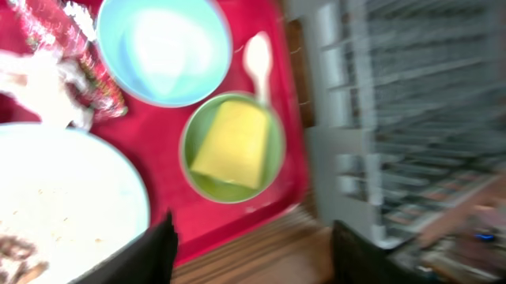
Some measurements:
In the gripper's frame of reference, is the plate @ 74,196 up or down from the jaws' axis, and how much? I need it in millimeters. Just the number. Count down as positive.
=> 82
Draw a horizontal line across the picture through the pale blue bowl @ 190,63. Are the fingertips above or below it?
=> below
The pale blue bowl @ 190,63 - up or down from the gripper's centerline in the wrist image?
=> up
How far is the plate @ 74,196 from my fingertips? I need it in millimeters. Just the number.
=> 228
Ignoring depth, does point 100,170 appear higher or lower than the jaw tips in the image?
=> higher
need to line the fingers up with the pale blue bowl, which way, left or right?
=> left
